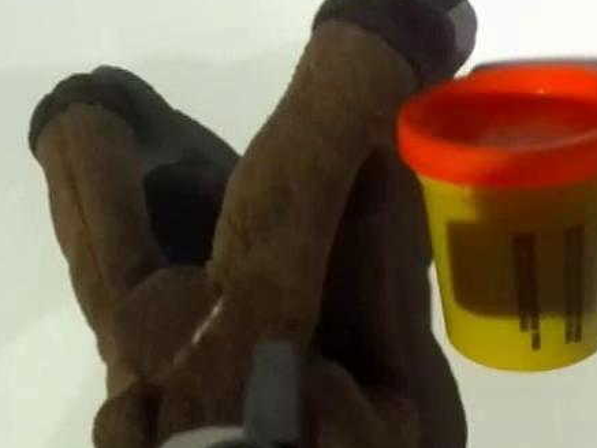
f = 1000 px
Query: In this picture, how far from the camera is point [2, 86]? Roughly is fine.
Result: 31 centimeters.
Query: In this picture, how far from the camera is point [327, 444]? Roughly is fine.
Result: 23 centimeters.
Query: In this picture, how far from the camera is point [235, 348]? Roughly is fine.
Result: 21 centimeters.
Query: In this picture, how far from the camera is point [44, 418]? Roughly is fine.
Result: 35 centimeters.
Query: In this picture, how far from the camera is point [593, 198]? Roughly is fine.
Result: 19 centimeters.
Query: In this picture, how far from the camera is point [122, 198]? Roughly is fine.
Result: 25 centimeters.
